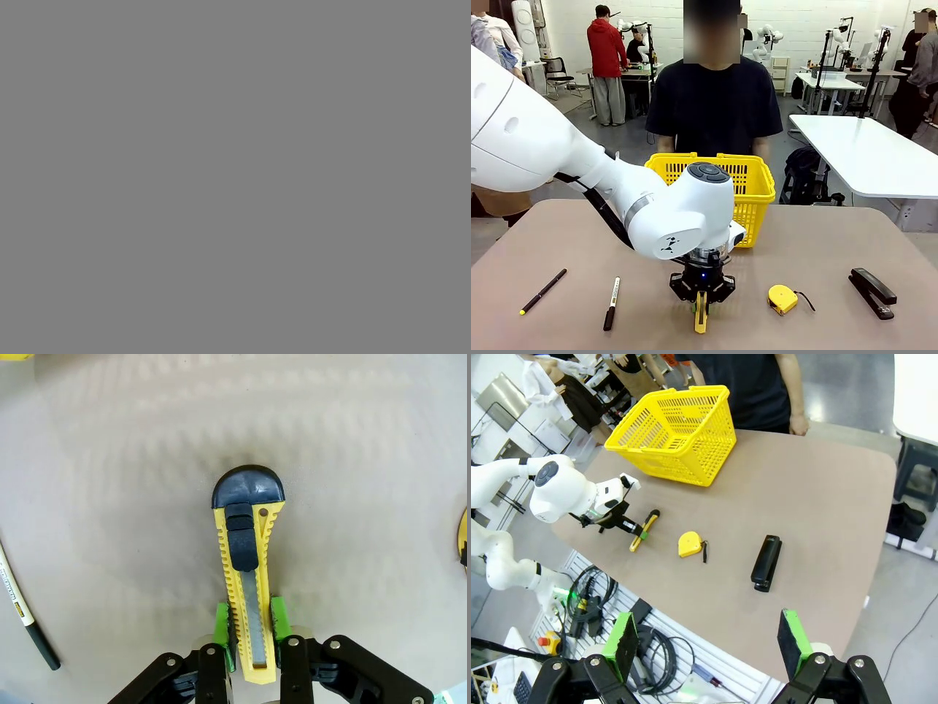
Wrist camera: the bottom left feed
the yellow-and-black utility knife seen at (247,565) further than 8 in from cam no
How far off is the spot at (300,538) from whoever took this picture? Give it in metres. roughly 0.144 m
